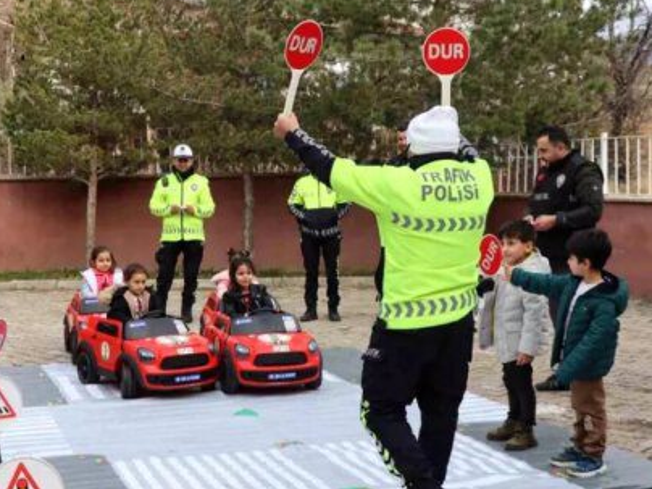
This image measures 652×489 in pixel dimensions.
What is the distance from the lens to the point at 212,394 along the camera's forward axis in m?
8.17

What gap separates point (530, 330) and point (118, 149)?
37.5ft

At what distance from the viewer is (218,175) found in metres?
17.8

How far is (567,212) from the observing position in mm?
8197

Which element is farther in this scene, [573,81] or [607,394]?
[573,81]

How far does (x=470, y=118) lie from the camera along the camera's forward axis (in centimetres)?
1562

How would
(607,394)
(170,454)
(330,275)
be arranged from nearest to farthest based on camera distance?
(170,454) → (607,394) → (330,275)

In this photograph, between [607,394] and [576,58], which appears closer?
[607,394]

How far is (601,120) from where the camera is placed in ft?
63.2

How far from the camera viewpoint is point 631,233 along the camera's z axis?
14.0 metres

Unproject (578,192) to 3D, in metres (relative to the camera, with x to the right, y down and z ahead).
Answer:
(1.85, -0.38, 8.15)

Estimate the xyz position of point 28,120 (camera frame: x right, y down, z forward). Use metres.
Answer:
(-4.50, -1.88, 16.33)

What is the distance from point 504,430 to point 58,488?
321cm

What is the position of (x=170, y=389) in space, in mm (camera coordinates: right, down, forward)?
(-1145, 1069, 7992)

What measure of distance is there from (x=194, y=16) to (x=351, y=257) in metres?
4.67

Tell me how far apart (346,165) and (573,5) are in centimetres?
1161

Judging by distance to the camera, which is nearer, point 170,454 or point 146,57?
point 170,454

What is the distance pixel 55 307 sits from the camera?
14157 mm

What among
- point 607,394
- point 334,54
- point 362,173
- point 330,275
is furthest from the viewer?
point 334,54

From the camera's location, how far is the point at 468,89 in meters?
15.5

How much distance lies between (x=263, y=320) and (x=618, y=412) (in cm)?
262

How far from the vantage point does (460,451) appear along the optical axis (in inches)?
255

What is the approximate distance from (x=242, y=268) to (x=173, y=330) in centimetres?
95
